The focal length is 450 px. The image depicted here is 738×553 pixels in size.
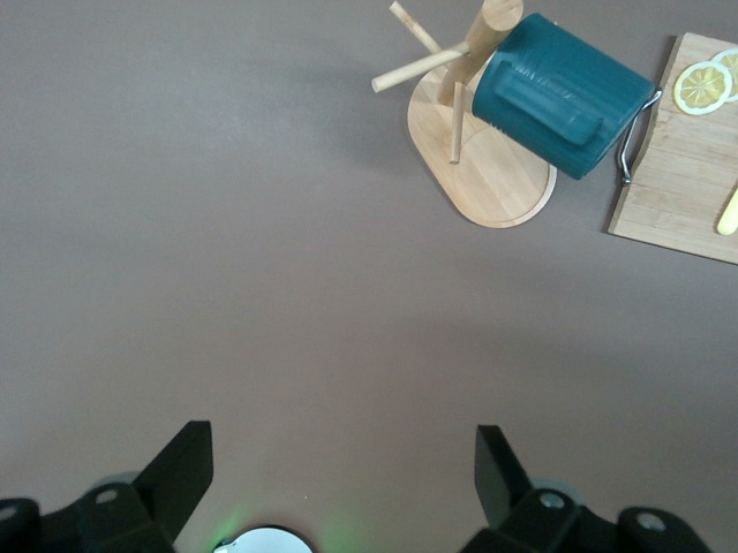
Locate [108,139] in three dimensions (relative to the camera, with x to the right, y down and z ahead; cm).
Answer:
(-34.1, -18.3, 57.3)

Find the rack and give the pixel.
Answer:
(490, 173)

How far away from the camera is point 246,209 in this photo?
586mm

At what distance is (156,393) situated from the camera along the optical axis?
0.654 meters

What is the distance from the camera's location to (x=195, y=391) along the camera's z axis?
2.135 ft

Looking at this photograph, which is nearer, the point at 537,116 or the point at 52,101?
the point at 537,116

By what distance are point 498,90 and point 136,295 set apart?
54.6cm

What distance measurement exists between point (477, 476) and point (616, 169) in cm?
52.9

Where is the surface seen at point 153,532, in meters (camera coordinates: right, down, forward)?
(-0.043, 0.050, 0.088)

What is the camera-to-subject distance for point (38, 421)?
0.672m

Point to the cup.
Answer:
[554, 92]

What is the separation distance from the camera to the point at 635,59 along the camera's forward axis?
1.736 ft

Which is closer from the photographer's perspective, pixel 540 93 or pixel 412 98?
pixel 540 93

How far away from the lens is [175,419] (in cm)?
66.3

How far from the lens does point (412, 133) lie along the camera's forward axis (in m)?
0.548

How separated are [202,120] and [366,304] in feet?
1.041

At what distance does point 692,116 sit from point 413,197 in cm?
34.2

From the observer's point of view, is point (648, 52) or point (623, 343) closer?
point (648, 52)

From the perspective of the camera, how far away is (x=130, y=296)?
621 millimetres
